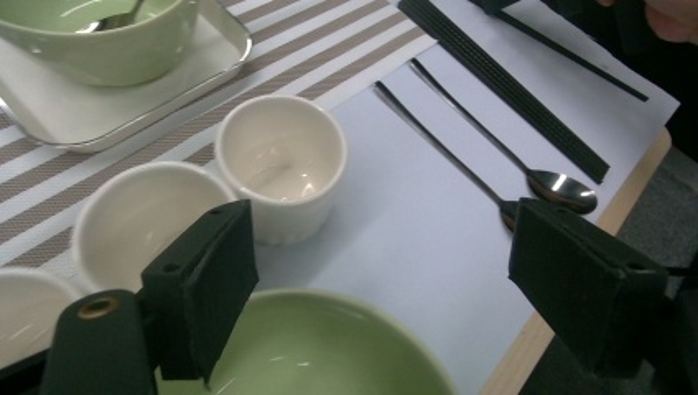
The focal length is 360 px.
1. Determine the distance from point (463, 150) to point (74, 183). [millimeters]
262 millimeters.
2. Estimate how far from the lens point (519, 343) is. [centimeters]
22.2 centimeters.
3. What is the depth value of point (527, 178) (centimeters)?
27.7 centimeters.
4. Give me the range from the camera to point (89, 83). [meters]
0.215 meters.
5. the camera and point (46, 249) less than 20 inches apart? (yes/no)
Yes.
